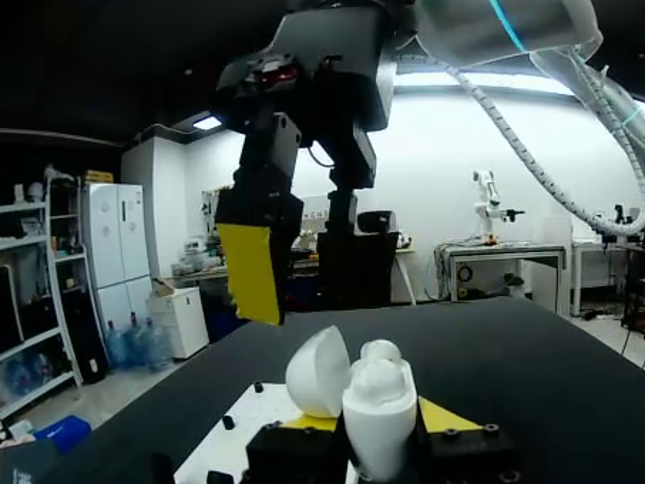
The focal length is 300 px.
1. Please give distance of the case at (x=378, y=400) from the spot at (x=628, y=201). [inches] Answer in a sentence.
Taking depth into account, the case at (x=378, y=400) and the spot at (x=628, y=201) are 163.1 in apart.
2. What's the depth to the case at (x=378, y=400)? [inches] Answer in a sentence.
The z-distance from the camera to the case at (x=378, y=400) is 3.1 in.
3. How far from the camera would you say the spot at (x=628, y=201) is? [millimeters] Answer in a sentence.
The z-distance from the camera to the spot at (x=628, y=201) is 2152 mm.
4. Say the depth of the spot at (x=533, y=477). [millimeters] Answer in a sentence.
From the viewpoint of this photo, the spot at (x=533, y=477) is 126 mm away.
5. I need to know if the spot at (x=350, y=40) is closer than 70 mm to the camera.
no
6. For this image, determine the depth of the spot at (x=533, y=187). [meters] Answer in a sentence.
The estimated depth of the spot at (x=533, y=187) from the camera is 2.565 m.
